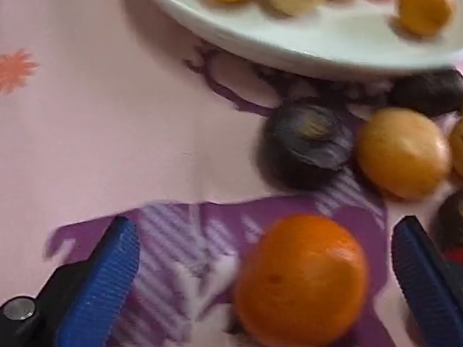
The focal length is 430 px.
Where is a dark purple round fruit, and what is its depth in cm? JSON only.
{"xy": [307, 138], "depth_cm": 17.5}
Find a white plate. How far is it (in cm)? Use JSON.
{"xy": [346, 40], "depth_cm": 24.9}
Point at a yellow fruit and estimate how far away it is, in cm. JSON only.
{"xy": [401, 148], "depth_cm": 17.4}
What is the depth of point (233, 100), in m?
0.212
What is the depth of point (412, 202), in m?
0.186
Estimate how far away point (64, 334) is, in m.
0.068
